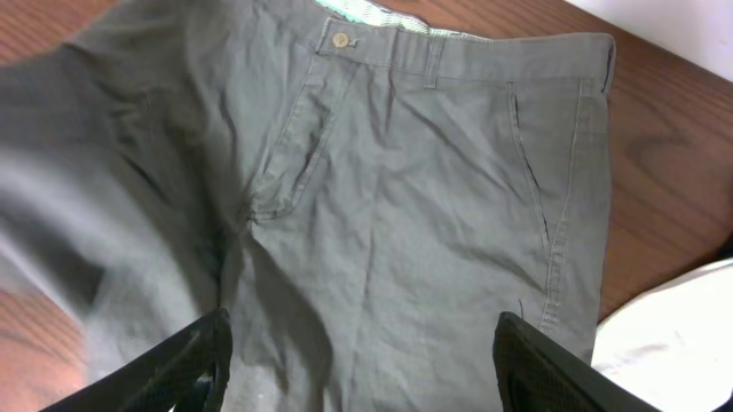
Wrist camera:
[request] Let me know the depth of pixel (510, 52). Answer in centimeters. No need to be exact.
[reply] About 34 cm from the camera.
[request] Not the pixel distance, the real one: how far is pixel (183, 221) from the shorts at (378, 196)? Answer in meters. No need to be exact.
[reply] Looks like 0.18 m.
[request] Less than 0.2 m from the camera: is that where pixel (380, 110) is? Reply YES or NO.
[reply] NO
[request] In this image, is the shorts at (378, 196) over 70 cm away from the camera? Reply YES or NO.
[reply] NO
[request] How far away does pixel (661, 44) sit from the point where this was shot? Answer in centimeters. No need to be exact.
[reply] The camera is 33 cm from pixel (661, 44).
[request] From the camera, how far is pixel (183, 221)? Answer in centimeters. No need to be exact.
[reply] Around 33 cm.
